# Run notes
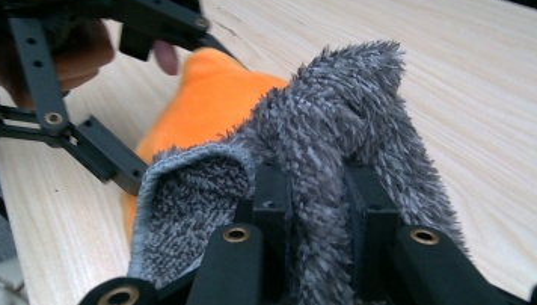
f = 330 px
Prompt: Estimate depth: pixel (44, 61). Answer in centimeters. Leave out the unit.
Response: 13.7

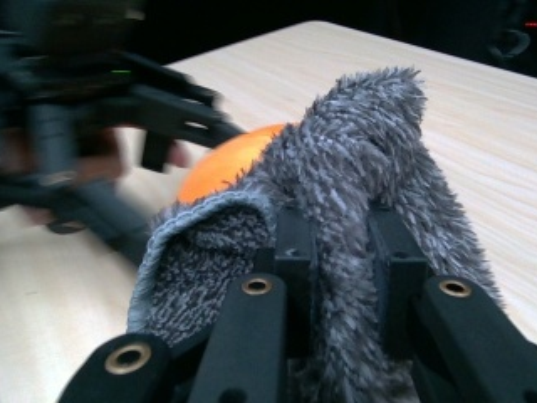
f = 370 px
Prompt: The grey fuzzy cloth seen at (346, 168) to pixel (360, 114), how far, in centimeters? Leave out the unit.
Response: 1.7

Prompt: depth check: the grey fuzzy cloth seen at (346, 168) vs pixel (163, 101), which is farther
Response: pixel (163, 101)

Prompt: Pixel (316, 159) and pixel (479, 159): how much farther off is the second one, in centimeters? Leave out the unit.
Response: 23.5

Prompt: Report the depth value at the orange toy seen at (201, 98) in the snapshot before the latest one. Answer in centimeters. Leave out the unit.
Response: 14.8

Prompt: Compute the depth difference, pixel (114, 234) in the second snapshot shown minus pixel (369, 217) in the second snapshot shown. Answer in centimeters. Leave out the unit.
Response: 4.9

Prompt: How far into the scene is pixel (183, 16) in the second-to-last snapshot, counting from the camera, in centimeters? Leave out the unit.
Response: 16.9

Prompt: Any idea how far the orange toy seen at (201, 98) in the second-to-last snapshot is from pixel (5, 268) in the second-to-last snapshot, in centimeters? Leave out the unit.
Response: 30.4

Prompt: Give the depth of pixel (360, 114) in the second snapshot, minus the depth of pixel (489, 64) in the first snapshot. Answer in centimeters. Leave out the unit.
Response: -24.1

